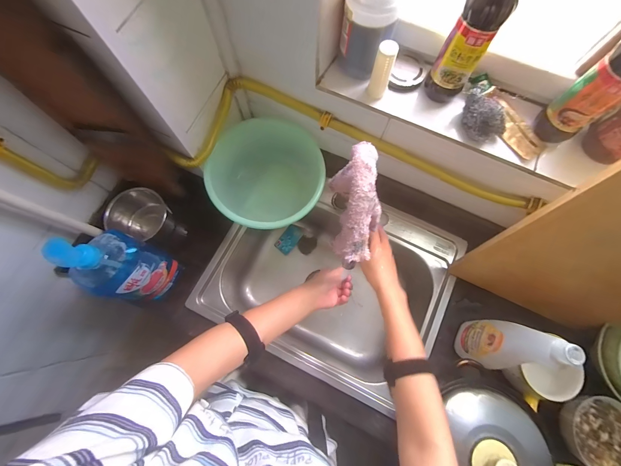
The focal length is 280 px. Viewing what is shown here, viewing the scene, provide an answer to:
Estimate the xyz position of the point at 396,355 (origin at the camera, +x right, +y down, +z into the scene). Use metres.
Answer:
(0.123, 0.176, 0.402)

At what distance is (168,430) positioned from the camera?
28.0cm

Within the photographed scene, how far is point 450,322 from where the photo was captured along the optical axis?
0.65 metres

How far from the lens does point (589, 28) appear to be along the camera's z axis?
0.57 meters

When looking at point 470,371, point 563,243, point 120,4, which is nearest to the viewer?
point 120,4

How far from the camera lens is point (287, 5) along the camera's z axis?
50.2 centimetres

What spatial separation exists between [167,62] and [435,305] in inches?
27.70

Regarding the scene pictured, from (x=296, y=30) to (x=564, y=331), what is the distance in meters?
0.84

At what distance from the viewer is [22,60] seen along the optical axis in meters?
0.36

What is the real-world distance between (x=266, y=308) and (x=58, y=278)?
0.53 m

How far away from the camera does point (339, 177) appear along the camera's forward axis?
40.9 cm

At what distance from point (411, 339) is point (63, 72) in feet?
2.02

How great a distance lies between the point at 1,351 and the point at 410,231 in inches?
36.71

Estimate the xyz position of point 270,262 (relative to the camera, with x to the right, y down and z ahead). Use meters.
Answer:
(-0.119, 0.088, 0.830)

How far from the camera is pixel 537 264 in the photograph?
0.53m

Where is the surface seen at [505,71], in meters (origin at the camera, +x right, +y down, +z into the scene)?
(0.366, -0.302, 0.526)

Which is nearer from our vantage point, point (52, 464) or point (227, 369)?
point (52, 464)

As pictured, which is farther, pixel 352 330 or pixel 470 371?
pixel 352 330

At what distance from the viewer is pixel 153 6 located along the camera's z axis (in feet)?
1.20

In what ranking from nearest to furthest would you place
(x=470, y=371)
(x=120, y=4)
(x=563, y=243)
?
(x=120, y=4) < (x=563, y=243) < (x=470, y=371)

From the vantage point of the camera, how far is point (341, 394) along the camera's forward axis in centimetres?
57.2

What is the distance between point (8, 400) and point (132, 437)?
2.202 feet

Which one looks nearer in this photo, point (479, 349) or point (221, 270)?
point (479, 349)
